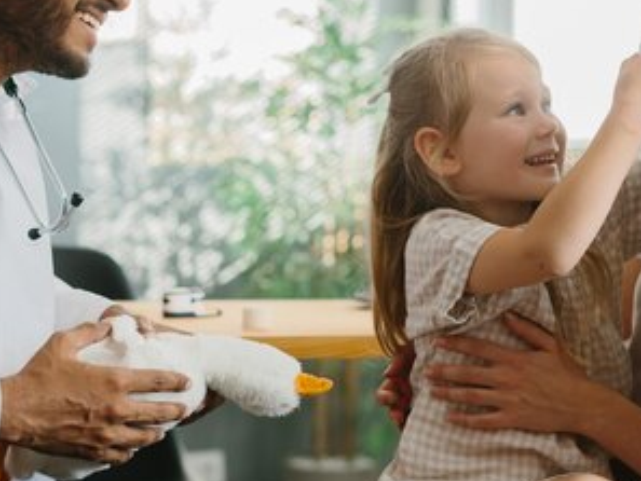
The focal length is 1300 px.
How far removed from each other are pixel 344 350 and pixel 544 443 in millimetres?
743

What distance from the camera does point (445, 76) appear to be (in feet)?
5.13

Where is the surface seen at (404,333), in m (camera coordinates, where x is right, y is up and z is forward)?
(0.10, -0.11, 1.62)

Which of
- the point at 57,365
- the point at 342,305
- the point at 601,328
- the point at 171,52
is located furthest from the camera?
the point at 171,52

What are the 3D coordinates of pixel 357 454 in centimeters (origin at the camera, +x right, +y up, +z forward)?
(11, -66, 405)

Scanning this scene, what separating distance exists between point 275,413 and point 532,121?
1.55ft

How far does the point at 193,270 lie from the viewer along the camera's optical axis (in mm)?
4276

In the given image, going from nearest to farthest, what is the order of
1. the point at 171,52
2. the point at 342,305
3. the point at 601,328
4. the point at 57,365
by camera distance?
1. the point at 57,365
2. the point at 601,328
3. the point at 342,305
4. the point at 171,52

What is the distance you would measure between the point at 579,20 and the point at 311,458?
1.57 m

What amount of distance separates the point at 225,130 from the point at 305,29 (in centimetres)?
44

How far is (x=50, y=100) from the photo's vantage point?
4.16 meters

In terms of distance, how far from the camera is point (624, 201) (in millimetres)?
1526

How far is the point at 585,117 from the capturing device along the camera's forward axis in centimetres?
387

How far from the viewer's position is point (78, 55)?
158 cm

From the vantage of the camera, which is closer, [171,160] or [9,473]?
[9,473]

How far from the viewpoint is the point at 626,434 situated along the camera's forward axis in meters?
1.34

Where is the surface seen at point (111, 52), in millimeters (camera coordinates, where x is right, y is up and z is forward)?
(-678, 608, 4193)

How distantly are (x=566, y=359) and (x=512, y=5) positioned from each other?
9.99 ft

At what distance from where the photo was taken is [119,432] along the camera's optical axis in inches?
49.0

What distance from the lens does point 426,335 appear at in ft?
4.95

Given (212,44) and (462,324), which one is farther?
(212,44)

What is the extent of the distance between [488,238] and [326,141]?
9.24 ft

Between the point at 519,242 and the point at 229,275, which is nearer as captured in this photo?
the point at 519,242
